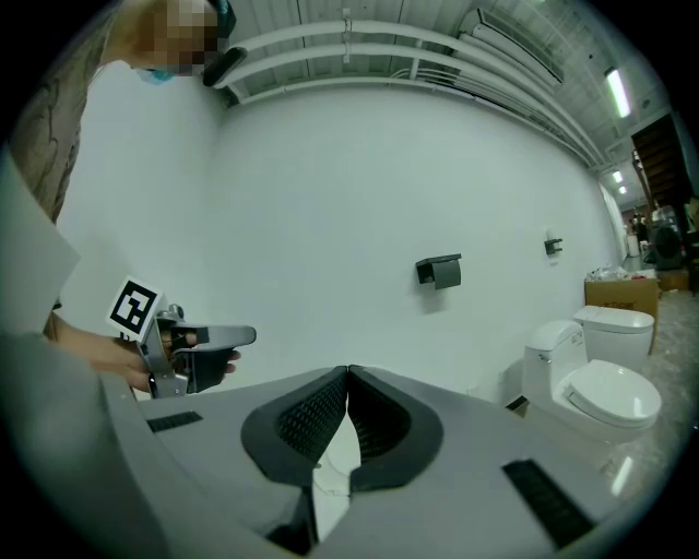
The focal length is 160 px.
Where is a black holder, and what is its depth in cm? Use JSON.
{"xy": [439, 271], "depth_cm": 60.9}
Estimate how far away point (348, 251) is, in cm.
71.2
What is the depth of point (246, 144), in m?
0.740
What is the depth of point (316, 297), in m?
0.698
